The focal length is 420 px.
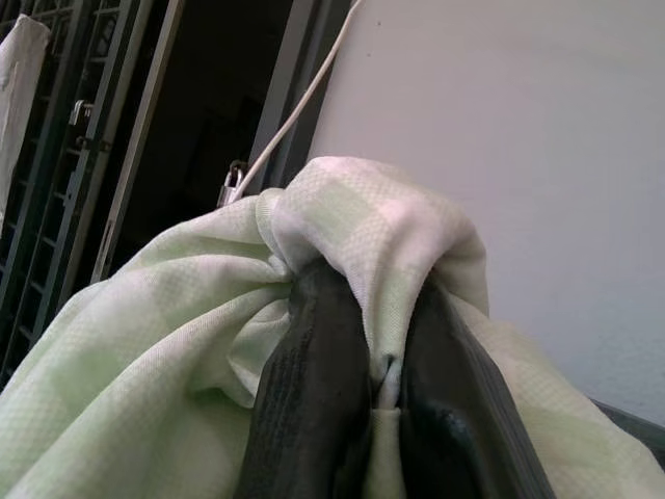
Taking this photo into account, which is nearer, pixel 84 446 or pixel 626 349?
pixel 84 446

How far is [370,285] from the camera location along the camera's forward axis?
0.215 feet

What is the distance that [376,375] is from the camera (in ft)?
0.210

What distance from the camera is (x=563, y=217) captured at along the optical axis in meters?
0.495

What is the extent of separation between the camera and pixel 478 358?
0.060 m

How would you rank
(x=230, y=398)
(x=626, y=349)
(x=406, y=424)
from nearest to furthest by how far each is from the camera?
(x=406, y=424) → (x=230, y=398) → (x=626, y=349)

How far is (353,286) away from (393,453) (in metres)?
0.025

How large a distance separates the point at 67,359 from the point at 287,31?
736 mm

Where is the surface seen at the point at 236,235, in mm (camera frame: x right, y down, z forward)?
(-23, -3, 101)

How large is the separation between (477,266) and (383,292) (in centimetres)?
3.0

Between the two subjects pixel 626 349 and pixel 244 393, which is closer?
pixel 244 393

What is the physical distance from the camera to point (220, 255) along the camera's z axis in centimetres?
9.9

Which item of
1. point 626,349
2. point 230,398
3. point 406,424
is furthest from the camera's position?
point 626,349

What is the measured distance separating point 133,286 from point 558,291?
19.92 inches

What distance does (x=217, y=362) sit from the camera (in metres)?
0.082

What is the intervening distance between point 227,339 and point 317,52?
2.231ft

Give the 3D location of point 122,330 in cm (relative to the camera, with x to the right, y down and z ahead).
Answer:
(-4.2, 1.7, 8.4)

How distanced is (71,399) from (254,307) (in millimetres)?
37

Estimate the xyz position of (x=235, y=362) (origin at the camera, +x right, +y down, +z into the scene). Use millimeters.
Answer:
(-20, 24, 85)

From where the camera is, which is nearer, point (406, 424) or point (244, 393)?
point (406, 424)

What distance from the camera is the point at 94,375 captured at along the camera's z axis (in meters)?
0.078

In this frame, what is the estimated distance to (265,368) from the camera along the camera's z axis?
0.198 ft

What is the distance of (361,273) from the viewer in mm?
67
